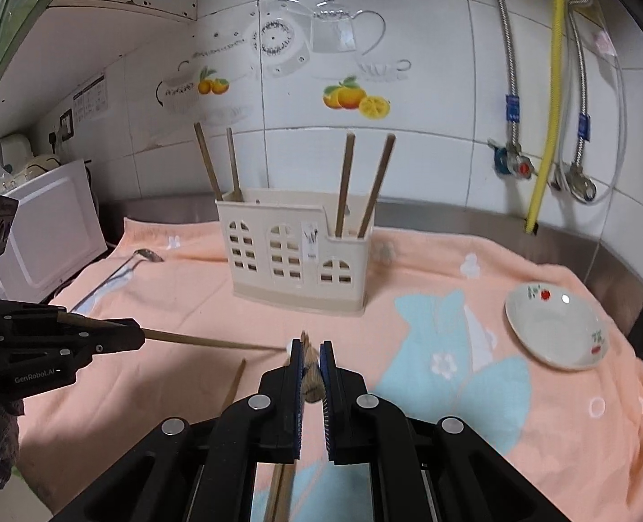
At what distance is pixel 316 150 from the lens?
16.38 inches

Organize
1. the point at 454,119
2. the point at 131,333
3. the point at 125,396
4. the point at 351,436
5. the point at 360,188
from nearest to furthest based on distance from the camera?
the point at 351,436, the point at 131,333, the point at 125,396, the point at 454,119, the point at 360,188

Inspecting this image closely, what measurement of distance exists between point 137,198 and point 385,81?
1.810 ft

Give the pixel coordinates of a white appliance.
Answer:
[52,239]

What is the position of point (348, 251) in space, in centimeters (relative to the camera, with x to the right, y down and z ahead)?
(3.0, -1.1, 31.2)

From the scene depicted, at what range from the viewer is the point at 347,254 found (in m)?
0.314

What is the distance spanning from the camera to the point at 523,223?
1.186 feet

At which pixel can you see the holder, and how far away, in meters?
(295, 252), 0.326 meters

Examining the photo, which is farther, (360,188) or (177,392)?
(360,188)

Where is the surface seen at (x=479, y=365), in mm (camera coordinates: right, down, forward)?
(184, 117, 266)

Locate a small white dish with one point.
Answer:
[554,329]

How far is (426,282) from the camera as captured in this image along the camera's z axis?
415 mm

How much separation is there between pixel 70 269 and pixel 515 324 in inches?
32.47

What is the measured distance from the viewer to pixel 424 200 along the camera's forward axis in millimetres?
413

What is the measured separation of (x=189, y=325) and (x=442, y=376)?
315 mm

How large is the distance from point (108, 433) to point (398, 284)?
1.411 ft

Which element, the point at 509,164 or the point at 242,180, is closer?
the point at 509,164

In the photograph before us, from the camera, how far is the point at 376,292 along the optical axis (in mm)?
397

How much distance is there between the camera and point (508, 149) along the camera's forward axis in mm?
310

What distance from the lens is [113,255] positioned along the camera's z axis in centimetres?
51.9
